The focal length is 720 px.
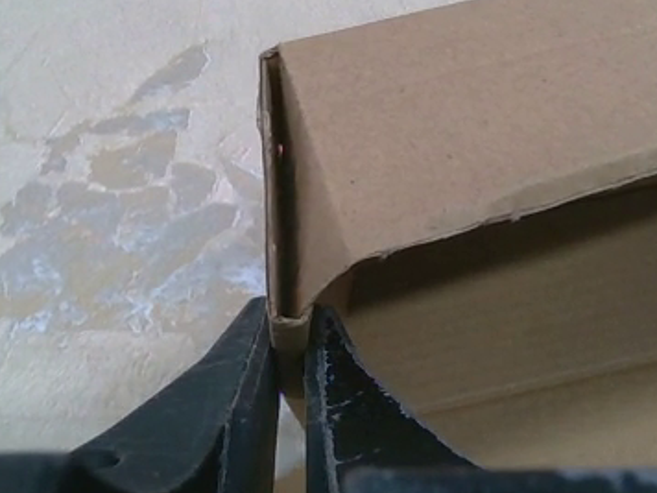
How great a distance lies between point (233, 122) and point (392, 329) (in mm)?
91

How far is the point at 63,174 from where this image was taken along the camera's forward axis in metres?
0.232

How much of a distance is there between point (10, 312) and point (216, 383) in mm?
132

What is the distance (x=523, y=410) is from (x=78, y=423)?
118 mm

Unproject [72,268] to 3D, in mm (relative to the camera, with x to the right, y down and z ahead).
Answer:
(-76, 6, 216)

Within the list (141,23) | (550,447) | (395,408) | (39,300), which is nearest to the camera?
(395,408)

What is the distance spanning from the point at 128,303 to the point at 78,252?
0.024m

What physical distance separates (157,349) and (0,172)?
0.276 ft

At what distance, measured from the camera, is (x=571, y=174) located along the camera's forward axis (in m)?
0.112

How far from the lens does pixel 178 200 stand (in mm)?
226

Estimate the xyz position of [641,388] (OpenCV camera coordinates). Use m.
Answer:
(0.083, 0.037, 0.191)

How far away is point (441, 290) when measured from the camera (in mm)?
201

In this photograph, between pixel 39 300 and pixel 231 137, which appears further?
pixel 231 137

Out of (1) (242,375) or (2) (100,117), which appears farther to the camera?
(2) (100,117)

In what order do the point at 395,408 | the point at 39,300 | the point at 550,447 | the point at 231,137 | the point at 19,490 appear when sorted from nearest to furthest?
the point at 19,490, the point at 395,408, the point at 550,447, the point at 39,300, the point at 231,137

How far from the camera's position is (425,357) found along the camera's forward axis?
0.195 metres

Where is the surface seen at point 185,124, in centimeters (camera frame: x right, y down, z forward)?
(-4.8, -4.1, 24.0)

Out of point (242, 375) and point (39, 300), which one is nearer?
point (242, 375)

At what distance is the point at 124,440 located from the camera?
83 millimetres

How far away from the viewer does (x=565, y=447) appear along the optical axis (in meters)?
0.187

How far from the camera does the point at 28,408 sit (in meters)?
0.196

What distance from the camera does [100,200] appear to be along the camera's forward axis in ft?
0.744

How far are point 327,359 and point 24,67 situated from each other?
0.195m
